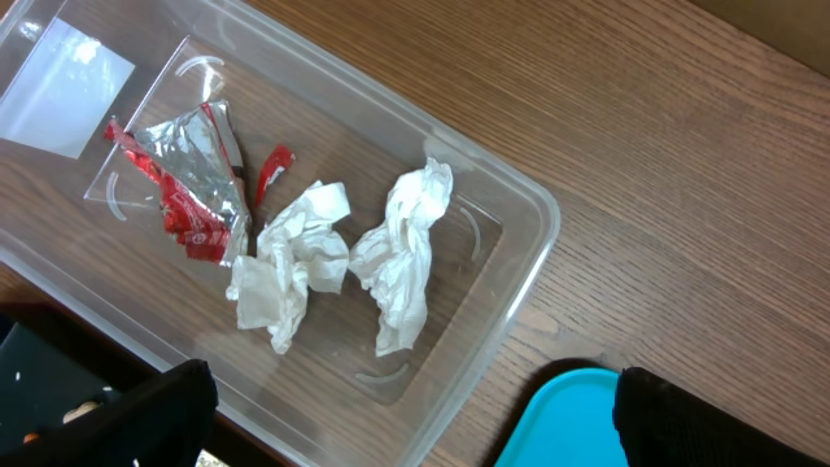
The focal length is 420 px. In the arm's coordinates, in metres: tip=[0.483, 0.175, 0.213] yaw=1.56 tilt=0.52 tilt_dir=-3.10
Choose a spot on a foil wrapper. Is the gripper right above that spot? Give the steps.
Foil wrapper: pixel (183, 151)
Spot straight below the gripper: (424, 304)
Error right in the image ≈ -0.179 m
Error up in the image ≈ 0.108 m
Image right, in the arm's axes = (cos(yaw), sin(yaw)) = (cos(1.56), sin(1.56)) = (0.011, 1.000)
Image up, in the arm's axes = (-sin(yaw), cos(yaw)) = (-1.000, 0.011)
Move = error right × image right + error up × image up = -0.179 × (0.011, 1.000) + 0.108 × (-1.000, 0.011) = (-0.110, -0.178) m
New position = tip + move = (0.483, 0.175) + (-0.110, -0.178) = (0.373, -0.003) m
Distance to move = √((-0.110)² + (-0.178)²) = 0.209 m
Lined up (within 0.02 m)? 0.209 ≥ 0.02, so no
